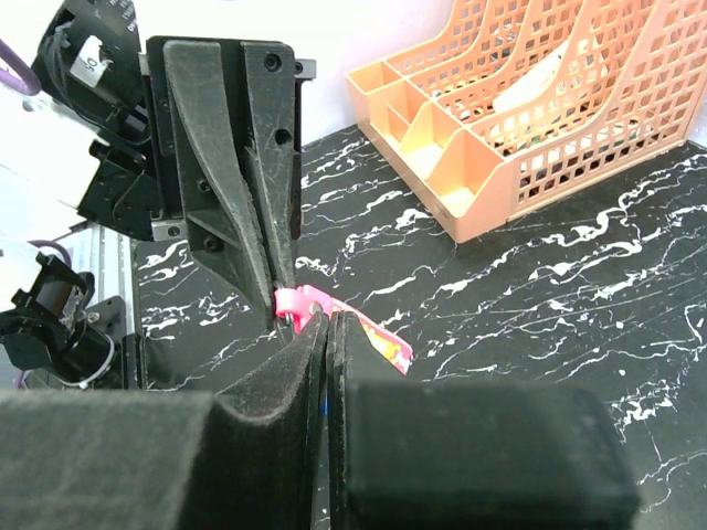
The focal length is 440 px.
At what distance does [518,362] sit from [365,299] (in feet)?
0.557

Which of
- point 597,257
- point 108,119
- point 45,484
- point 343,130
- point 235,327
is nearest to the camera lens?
point 45,484

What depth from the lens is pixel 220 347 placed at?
478mm

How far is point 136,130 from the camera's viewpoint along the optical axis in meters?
0.271

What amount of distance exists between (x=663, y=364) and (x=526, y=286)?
13.3cm

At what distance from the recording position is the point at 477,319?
0.431 metres

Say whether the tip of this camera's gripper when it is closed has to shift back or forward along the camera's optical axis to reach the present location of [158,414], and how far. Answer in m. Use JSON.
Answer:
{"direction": "back", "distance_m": 0.116}

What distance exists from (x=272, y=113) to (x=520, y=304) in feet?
1.090

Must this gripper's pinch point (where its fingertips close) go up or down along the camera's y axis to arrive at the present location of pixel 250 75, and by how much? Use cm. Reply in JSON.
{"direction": "up", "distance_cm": 9.9}

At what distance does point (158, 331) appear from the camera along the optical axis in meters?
0.514

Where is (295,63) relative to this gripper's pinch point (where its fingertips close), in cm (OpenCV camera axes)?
(-1.8, -10.8, 4.3)

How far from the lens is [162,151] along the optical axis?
201 millimetres

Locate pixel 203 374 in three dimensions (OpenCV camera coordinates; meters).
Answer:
(-0.160, 0.112, 0.460)

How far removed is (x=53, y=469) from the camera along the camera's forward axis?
1.20 inches

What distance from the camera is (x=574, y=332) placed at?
40.0cm

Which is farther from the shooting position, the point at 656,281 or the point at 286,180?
the point at 656,281

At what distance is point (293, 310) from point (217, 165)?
71 mm

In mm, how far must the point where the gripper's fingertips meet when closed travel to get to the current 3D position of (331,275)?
365

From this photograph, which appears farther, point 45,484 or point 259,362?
point 259,362

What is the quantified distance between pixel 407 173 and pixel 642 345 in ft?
1.074

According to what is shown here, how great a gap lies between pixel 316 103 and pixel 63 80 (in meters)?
0.510

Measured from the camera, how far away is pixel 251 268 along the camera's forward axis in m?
0.173

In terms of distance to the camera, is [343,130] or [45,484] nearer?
[45,484]

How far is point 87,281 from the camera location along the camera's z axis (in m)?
0.508

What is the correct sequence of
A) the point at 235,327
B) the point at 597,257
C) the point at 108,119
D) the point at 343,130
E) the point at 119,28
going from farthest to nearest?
1. the point at 343,130
2. the point at 235,327
3. the point at 597,257
4. the point at 108,119
5. the point at 119,28

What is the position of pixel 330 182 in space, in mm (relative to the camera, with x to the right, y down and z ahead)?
(-34, -126, 633)

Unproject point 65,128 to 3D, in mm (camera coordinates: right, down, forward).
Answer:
(-174, -85, 260)
